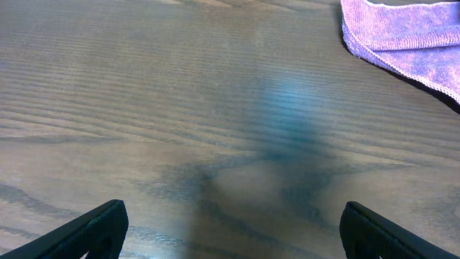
[request] What's the forward offset of the purple cloth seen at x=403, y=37 from the fingertips along the tool axis, in inches? A rough figure will do.
[reply] 7 inches
[request] Up-down offset from the TCP line to the purple cloth, per the wrist camera, in inches? A rough figure will do.
[reply] 2 inches up
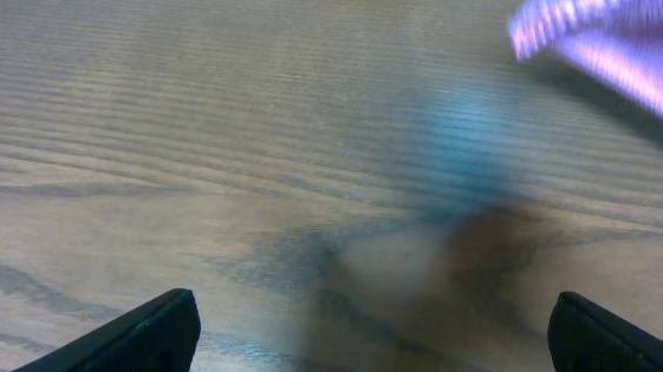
[request] What's the forward offset of the purple cloth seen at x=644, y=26 from the fingertips along the tool axis, in inches? A rough figure will do.
[reply] 7 inches
[request] Up-down offset from the TCP line to the purple cloth, per the wrist camera, in inches? A rough figure will do.
[reply] 2 inches up
